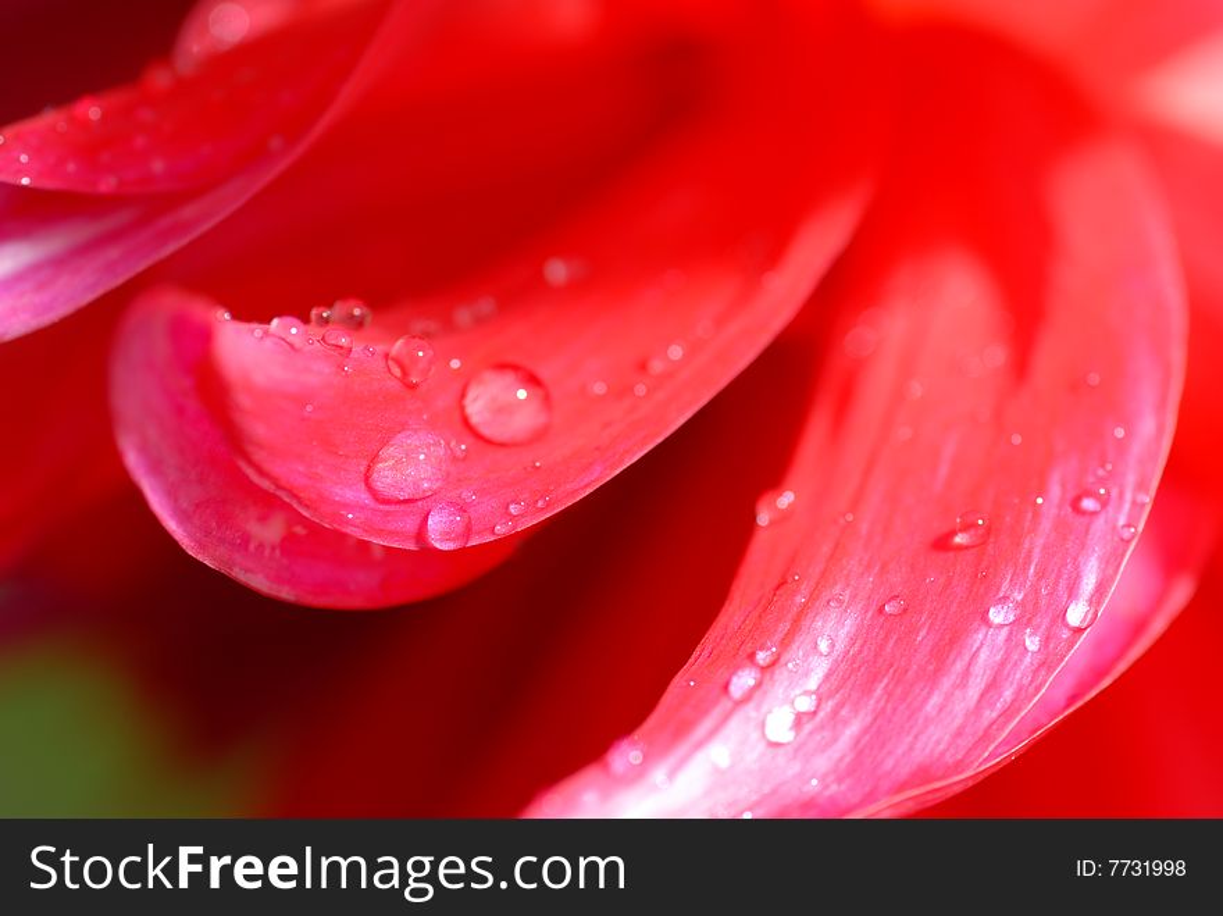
what depth is the small water bead at (507,405) at
(in mm) 68 mm
Tell me the distance from the viewpoint to the pink petal at (937,449). (in mm) 70 mm
Tell me if pixel (1016,321) is nearer to the camera than 130 mm. Answer yes or no. yes
